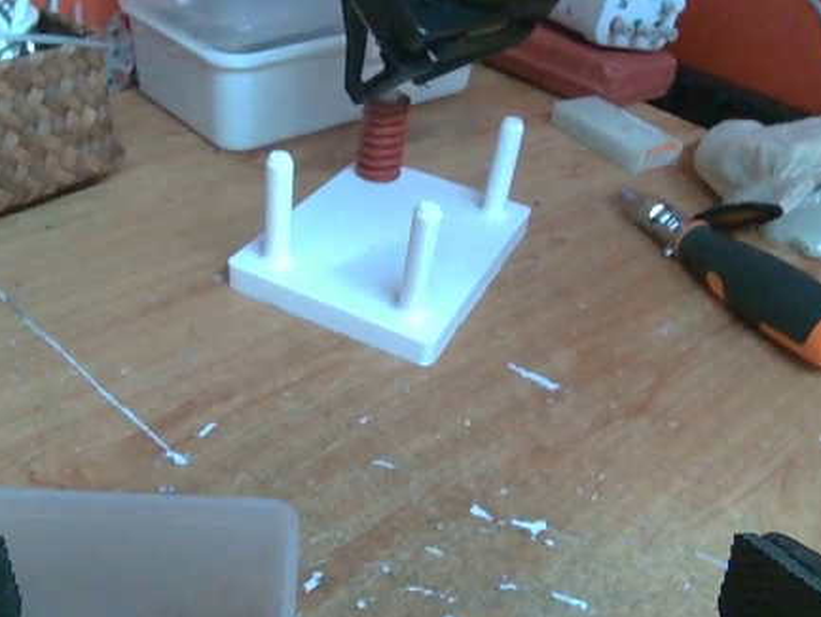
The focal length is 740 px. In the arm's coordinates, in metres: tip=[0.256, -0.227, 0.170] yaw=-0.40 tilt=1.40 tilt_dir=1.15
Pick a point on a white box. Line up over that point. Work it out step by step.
White box: at (141, 585)
Where the gripper would land: below the picture
Offset right in the picture ~ -0.058 m
Offset up in the picture ~ 0.072 m
Picture right, in the arm's axes = (cos(yaw), sin(yaw)) = (cos(-0.40), sin(-0.40)) = (0.921, -0.389)
Picture up, in the arm's axes = (-sin(yaw), cos(yaw)) = (0.389, 0.921)
Move = offset right * picture right + offset up * picture up = -0.058 * (0.921, -0.389) + 0.072 * (0.389, 0.921) = (-0.025, 0.089) m
Target = tip + move = (0.256, -0.227) + (-0.025, 0.089) = (0.231, -0.138) m
Length of the move = sqrt((-0.025)**2 + 0.089**2) = 0.092 m
Already lined up (within 0.02 m)? 0.092 >= 0.02, so no
